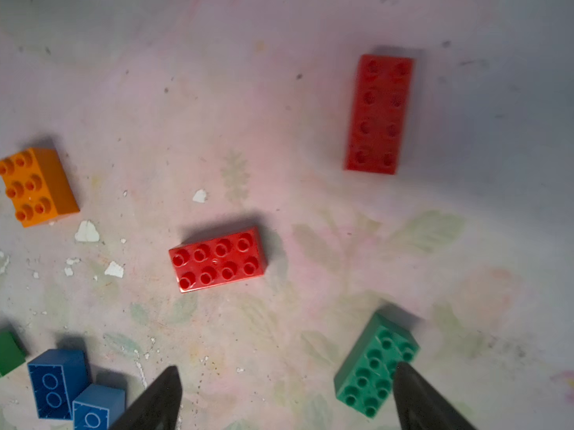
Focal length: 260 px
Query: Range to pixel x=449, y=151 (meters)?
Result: 0.184m
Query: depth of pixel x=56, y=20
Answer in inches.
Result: 7.6in
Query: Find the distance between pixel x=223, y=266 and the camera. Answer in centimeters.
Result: 18.3cm
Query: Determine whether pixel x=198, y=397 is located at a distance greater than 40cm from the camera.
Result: no
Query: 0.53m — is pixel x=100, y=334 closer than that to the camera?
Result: yes
